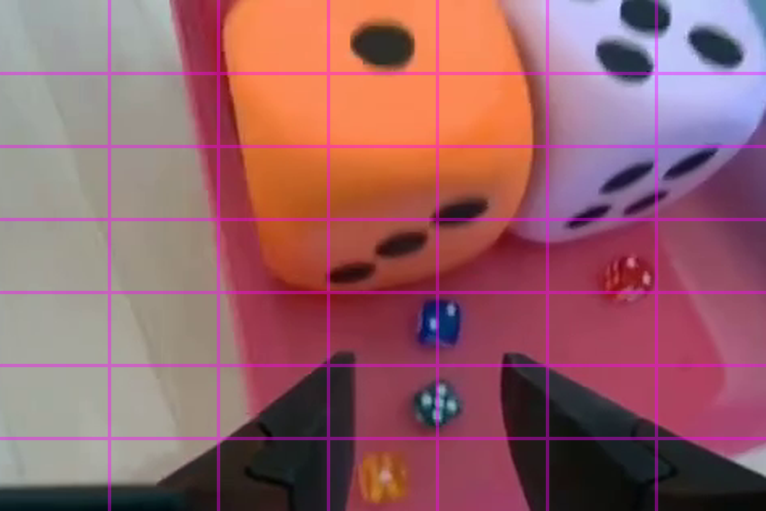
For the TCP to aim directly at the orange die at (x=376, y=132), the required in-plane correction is thirteen millimetres left and forty-seven millimetres up.
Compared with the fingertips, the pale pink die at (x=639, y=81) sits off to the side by sixty-one millimetres right.
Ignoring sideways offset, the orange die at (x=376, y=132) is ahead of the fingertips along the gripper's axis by thirty-six millimetres.
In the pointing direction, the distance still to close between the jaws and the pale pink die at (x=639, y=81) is sixty-one millimetres.
